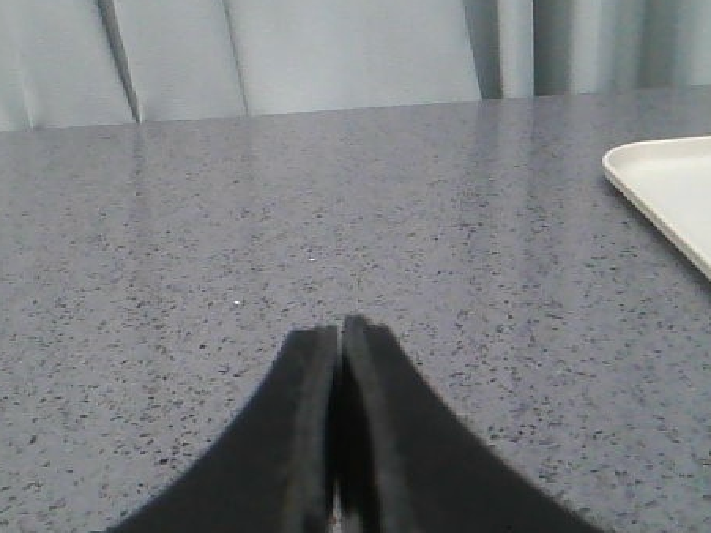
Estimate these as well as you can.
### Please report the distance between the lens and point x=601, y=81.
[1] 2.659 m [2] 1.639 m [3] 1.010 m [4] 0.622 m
[4]

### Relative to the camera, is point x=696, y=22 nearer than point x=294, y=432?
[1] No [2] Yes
[1]

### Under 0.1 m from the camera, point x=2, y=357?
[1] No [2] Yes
[1]

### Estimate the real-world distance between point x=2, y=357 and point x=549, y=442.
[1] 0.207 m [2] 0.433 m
[1]

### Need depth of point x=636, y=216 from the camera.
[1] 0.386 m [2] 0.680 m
[1]

